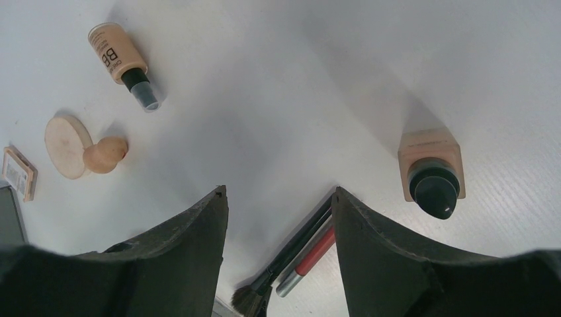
Does the round powder disc appear somewhere other than left of the photo's centre?
[A] yes [B] no
-> B
With columns numbered from the right edge, is the column shift that would bring the round powder disc to the centre negative or positive?
[A] negative [B] positive
-> A
